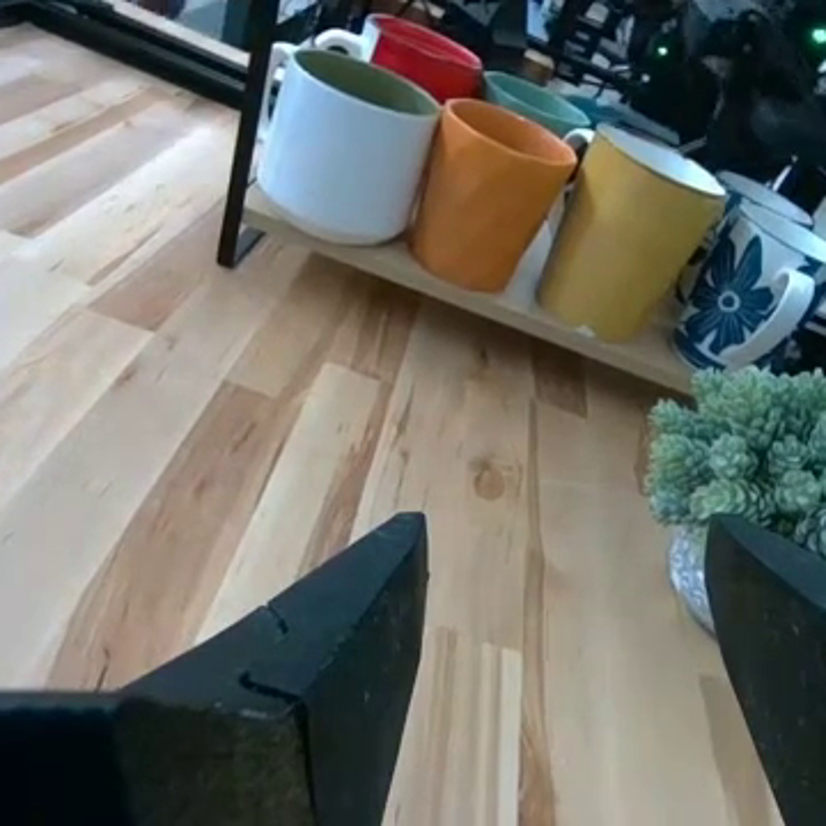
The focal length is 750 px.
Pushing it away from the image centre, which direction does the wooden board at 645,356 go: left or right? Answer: Right
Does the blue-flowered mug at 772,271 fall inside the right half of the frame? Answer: Yes
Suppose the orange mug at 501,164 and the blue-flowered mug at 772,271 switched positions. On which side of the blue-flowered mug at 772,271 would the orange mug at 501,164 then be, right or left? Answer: Right
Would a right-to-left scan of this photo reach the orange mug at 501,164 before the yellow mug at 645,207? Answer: No
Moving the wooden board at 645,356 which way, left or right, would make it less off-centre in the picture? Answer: Left
